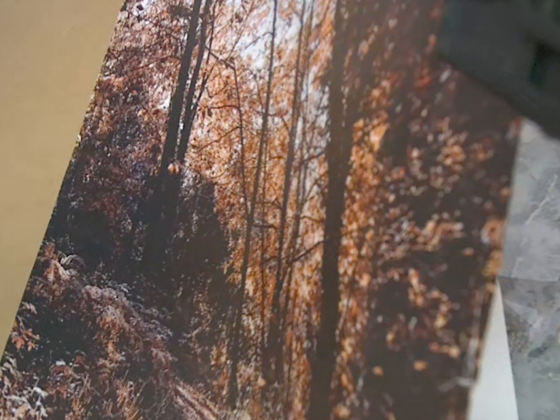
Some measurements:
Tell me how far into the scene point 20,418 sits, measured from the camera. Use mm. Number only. 198
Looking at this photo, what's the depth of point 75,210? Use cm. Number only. 21
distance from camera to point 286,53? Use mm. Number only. 132
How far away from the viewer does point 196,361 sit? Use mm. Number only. 136
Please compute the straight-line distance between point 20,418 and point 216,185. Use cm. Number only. 13
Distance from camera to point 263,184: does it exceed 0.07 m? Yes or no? yes
